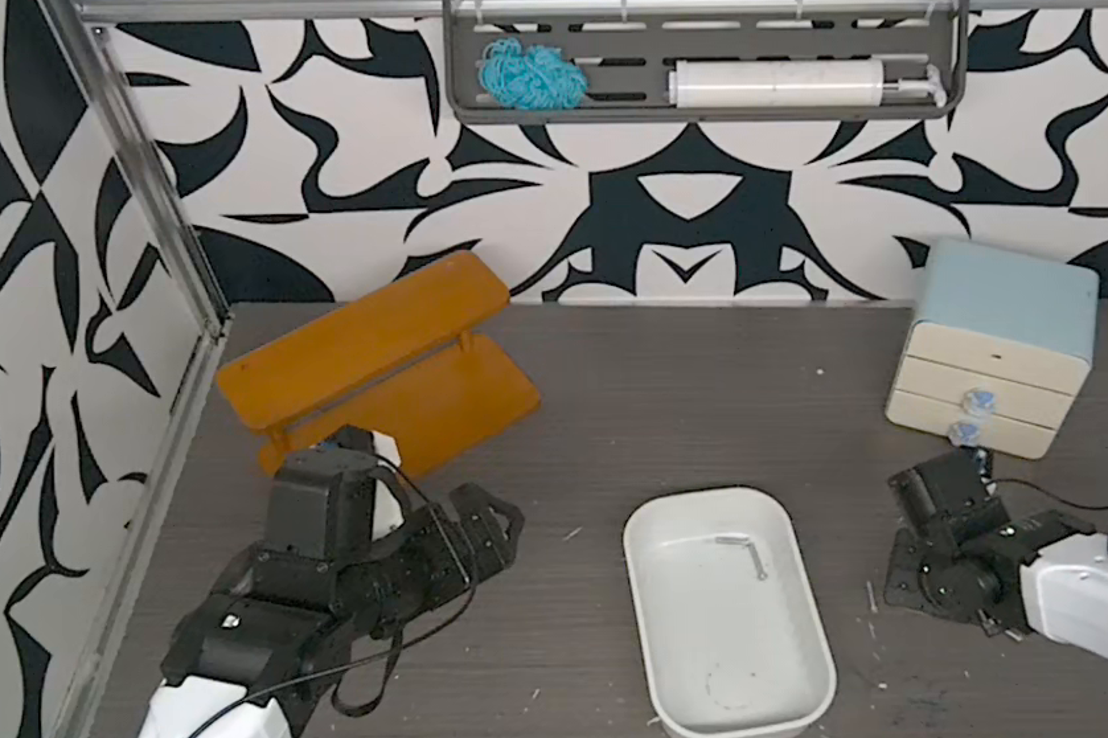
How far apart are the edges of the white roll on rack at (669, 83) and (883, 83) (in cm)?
19.5
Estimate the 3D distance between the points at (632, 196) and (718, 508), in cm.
39.2
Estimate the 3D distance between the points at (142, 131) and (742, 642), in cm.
80.8
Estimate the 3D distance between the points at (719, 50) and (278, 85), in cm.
45.3
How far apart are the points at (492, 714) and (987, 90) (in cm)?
79.0
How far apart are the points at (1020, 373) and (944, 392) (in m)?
0.076
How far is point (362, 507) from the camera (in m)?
0.610
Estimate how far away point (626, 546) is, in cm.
93.7
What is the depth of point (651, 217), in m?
1.163
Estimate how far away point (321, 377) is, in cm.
100.4
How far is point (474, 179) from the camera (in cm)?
113.2
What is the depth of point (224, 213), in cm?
115.4
